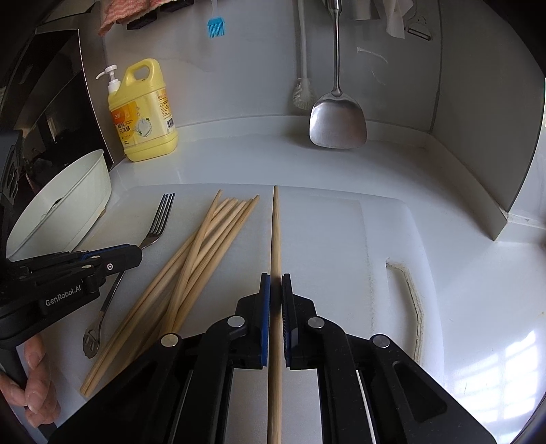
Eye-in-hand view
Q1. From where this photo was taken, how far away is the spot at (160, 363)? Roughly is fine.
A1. around 5 centimeters

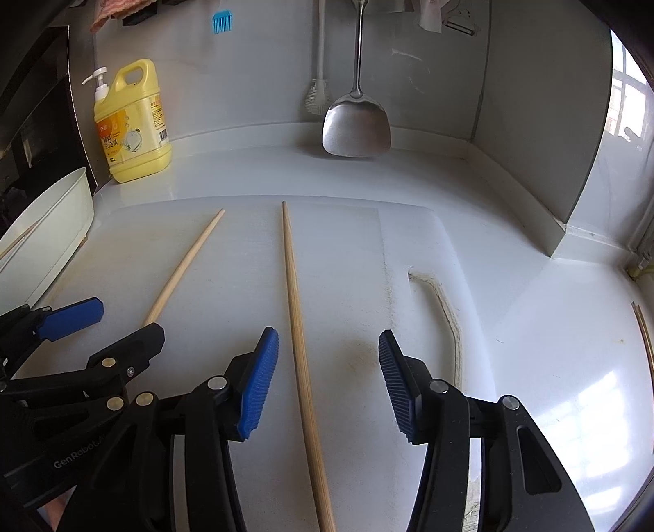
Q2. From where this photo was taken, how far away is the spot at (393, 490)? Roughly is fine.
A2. around 7 centimeters

